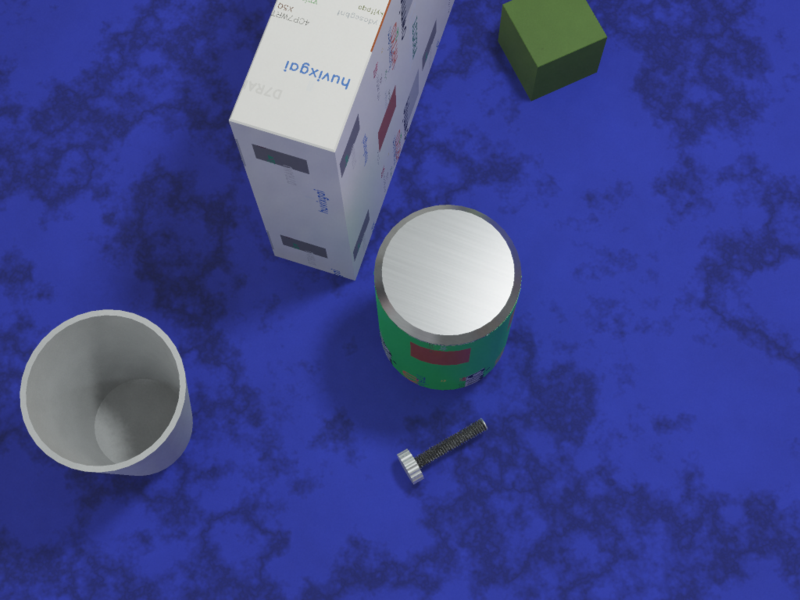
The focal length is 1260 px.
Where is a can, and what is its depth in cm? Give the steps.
Pixel: (446, 295)
Edges: (376, 297), (517, 297)
Size in pixels = 517 - 376 = 141 px
Actual size ~ 7.0 cm
Depth = focal length * actual size / size in pixels = 1260 * 7.0 / 141 = 62.6 cm
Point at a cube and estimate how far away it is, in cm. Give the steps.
Pixel: (551, 43)
Edges: (507, 57), (595, 18)
Size in pixels = sqrt((595 - 507)**2 + (57 - 18)**2) = 96 px
Actual size ~ 6.0 cm
Depth = focal length * actual size / size in pixels = 1260 * 6.0 / 96 = 78.8 cm
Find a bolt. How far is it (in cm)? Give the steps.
Pixel: (437, 450)
Edges: (404, 470), (485, 423)
Size in pixels = sqrt((485 - 404)**2 + (470 - 423)**2) = 94 px
Actual size ~ 5.3 cm
Depth = focal length * actual size / size in pixels = 1260 * 5.3 / 94 = 71.0 cm
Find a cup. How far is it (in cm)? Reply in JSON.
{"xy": [108, 395], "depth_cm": 72.3}
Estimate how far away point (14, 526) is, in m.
0.706
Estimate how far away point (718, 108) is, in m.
0.773
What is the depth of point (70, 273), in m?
0.748
